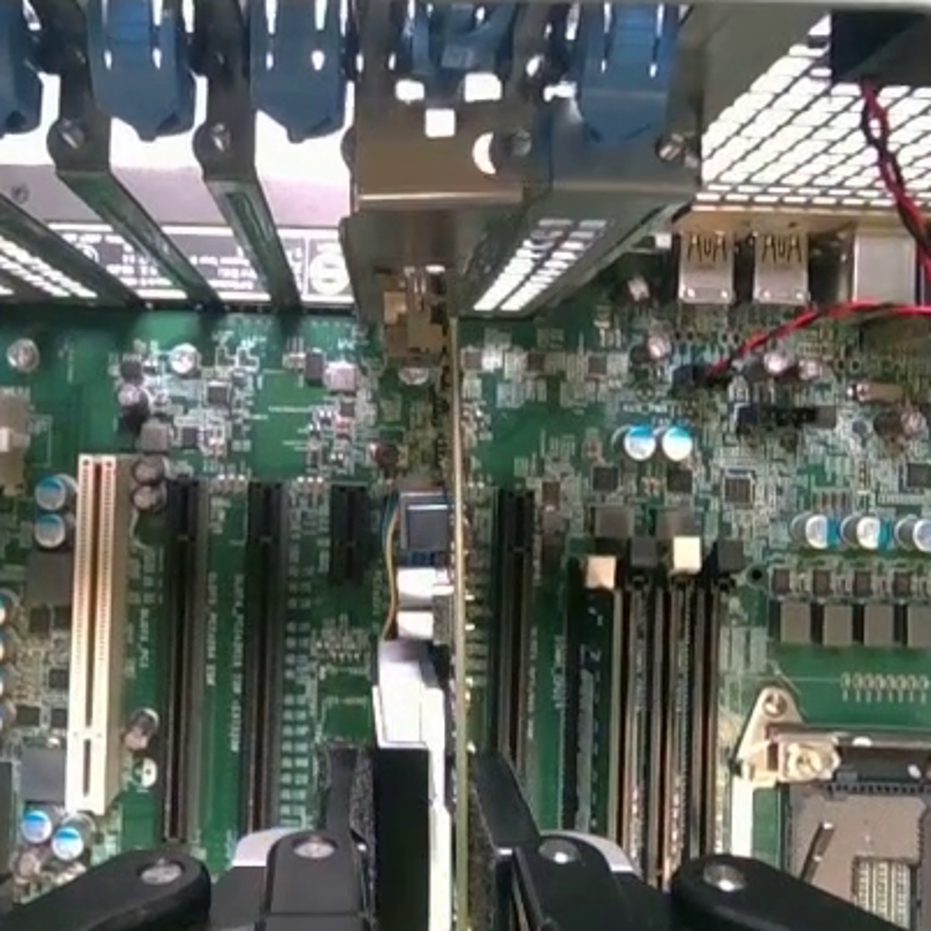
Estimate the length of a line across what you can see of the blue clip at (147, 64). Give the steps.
True size: about 1.2 cm
Opposite edges: (90, 69), (185, 61)
Size in pixels = sqrt((185 - 90)^2 + (69 - 61)^2) = 95 px
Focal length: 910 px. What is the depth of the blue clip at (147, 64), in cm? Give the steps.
Distance = focal length * true size / size in pixels = 910 * 1.2 / 95 = 11.5 cm
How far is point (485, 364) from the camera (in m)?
0.232
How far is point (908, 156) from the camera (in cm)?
16.4
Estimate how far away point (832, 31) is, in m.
0.106
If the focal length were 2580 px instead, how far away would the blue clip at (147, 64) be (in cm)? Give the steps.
Distance = focal length * true size / size in pixels = 2580 * 1.2 / 95 = 32.6 cm
